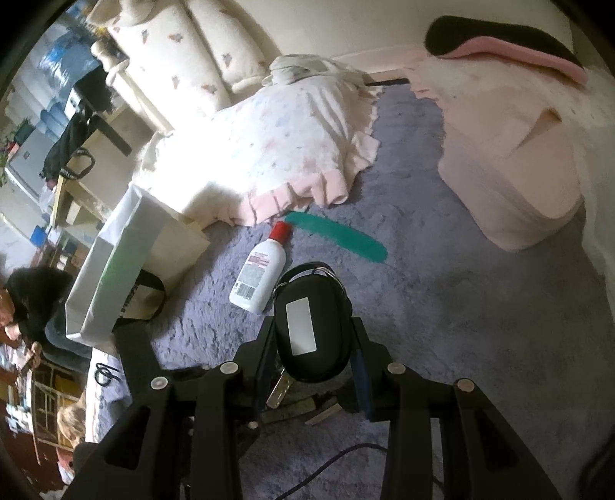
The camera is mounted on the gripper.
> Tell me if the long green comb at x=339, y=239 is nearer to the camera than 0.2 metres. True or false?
False.
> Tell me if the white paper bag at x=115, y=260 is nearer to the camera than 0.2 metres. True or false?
False.
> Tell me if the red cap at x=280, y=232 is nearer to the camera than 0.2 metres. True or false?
False.
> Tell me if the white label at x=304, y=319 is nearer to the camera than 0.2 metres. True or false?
True.
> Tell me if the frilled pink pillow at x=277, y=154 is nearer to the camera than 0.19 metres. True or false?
False.
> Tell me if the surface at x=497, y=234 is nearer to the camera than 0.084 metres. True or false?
False.
